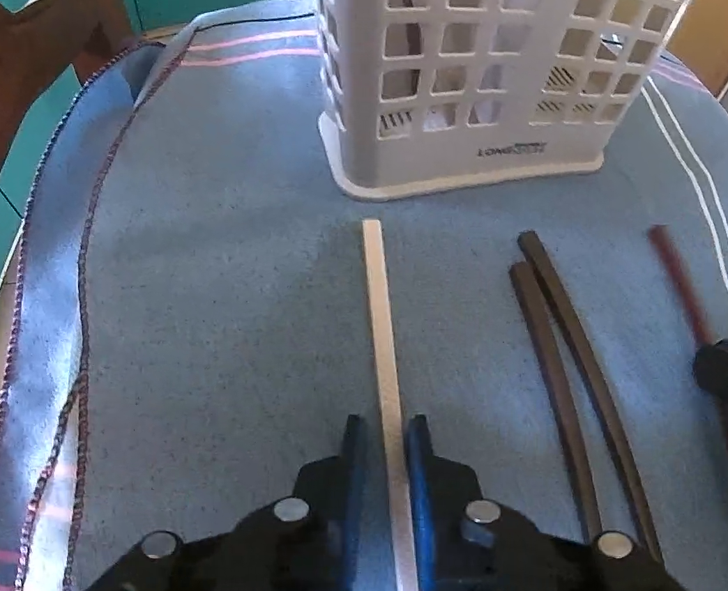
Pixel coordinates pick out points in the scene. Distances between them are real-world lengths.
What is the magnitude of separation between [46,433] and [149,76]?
189 mm

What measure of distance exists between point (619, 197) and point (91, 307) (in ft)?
0.743

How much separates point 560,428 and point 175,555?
0.383 ft

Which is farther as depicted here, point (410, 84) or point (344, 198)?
point (344, 198)

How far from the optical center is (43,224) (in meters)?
0.150

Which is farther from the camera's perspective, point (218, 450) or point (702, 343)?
point (702, 343)

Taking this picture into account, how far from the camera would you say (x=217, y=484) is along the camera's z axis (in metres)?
0.112

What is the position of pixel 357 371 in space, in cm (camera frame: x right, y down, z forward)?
(-0.2, 2.4, 13.4)

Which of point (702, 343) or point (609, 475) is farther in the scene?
point (702, 343)

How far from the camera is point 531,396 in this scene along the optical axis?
131mm

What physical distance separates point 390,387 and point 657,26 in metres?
0.168

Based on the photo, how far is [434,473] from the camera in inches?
3.52

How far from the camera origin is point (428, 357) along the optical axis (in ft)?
0.449

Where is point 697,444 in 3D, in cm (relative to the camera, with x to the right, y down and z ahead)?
(12.6, 5.4, 11.9)

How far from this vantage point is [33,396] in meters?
0.122

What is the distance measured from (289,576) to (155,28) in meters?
1.384

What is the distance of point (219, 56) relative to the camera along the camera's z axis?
201 millimetres

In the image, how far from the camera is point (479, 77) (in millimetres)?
127

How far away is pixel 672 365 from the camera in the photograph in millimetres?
134

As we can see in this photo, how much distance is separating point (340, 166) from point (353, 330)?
7.3cm

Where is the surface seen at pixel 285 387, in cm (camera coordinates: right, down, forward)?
(-2.4, 2.8, 12.9)
